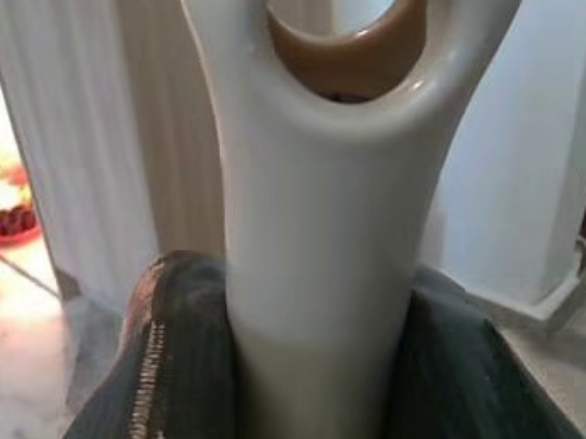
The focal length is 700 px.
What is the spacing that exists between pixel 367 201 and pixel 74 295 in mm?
1409

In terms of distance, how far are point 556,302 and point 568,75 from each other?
403 mm

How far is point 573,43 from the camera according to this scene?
948 mm

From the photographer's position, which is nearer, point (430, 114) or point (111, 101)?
point (430, 114)

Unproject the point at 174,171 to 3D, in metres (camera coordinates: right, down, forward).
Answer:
(-0.173, -0.071, 1.015)

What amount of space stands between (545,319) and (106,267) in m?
0.746

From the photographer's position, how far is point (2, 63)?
44.23 inches

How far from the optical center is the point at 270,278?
7.1 cm

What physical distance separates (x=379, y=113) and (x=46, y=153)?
1183 millimetres

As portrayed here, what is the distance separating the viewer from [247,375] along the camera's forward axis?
8.0cm

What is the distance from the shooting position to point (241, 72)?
6.0 cm

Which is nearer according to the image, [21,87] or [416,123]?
[416,123]

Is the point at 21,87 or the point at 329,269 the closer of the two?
the point at 329,269

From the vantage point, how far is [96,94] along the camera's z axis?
3.197ft

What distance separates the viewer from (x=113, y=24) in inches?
34.47

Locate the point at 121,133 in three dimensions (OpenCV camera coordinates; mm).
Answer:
(-241, -121, 975)

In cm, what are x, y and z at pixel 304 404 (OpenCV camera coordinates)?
(0.1, 2.1, 7.8)

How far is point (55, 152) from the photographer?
1.135 metres

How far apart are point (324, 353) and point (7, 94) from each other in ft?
3.981

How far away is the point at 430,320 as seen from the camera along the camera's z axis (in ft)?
0.261

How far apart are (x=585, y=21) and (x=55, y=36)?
0.713 metres
